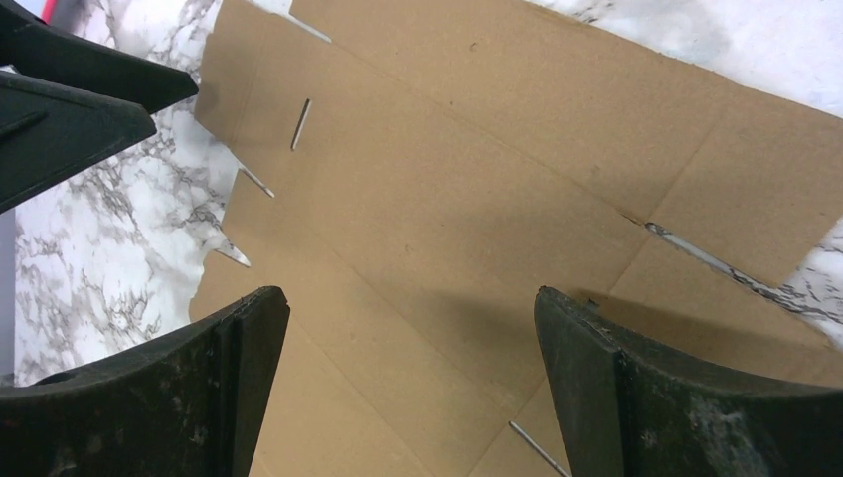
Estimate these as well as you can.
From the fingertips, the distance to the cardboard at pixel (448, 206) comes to 5.3 cm.
